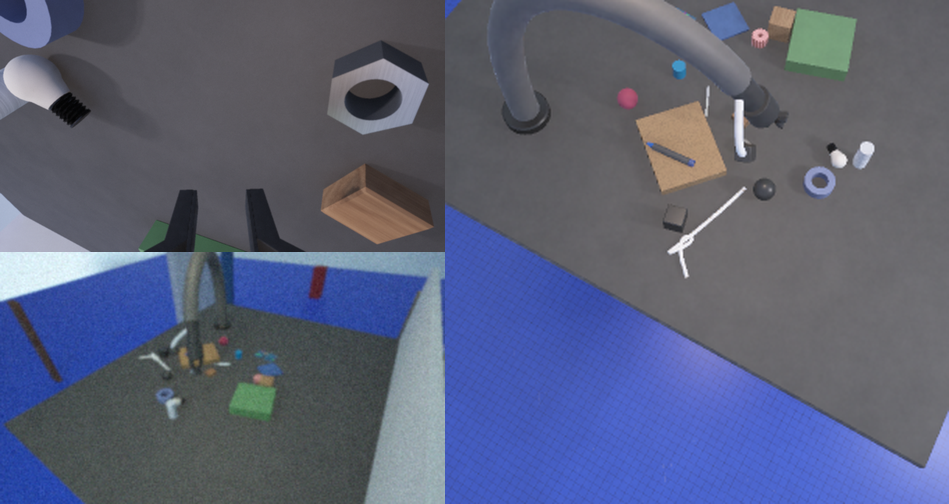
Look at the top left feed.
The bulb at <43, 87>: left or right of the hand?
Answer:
That's left.
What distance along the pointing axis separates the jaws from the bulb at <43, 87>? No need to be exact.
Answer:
It's 61 mm.
